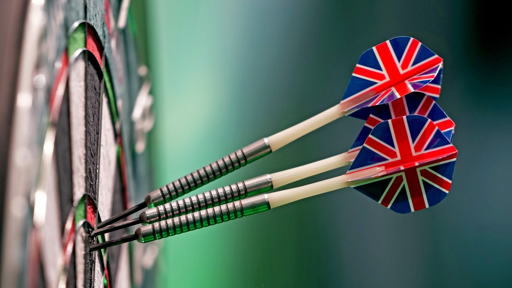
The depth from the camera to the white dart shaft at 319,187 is 220 millimeters.
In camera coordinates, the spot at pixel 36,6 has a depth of 171 millimeters.
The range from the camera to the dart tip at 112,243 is 206 millimeters.
